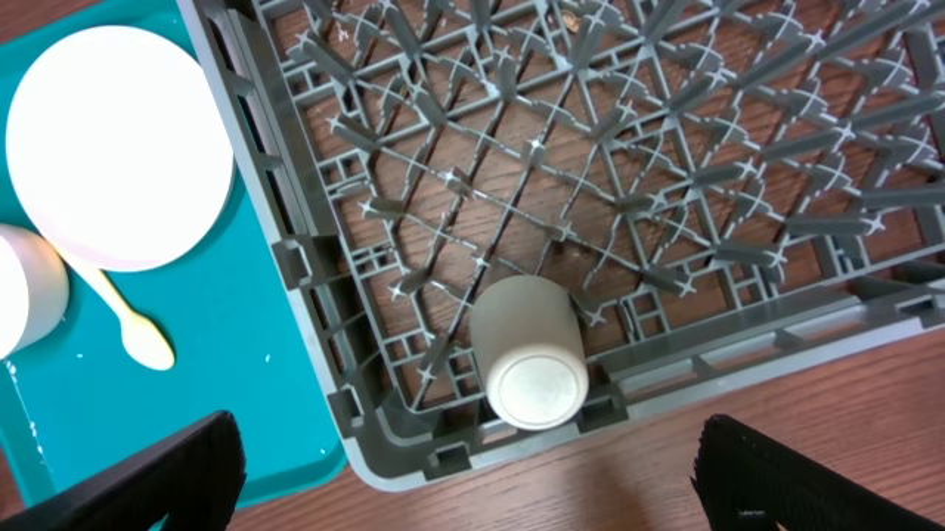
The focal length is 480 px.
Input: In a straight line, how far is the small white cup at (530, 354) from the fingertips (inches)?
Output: 6.2 inches
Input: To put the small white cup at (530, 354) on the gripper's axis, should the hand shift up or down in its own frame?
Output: down
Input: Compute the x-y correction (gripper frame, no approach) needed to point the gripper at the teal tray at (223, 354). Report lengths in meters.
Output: 0.204 meters left and 0.163 meters down
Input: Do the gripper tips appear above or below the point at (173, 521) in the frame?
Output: above
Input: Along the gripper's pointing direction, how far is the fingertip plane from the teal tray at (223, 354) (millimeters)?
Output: 256 millimeters
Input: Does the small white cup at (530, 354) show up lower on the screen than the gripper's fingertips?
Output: no
